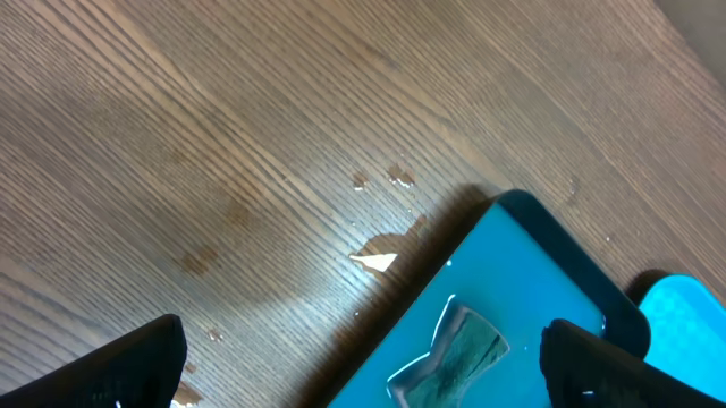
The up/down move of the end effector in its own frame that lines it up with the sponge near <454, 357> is 15.1 centimetres down.
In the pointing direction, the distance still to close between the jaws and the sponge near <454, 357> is 12.5 centimetres.
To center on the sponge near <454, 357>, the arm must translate right.
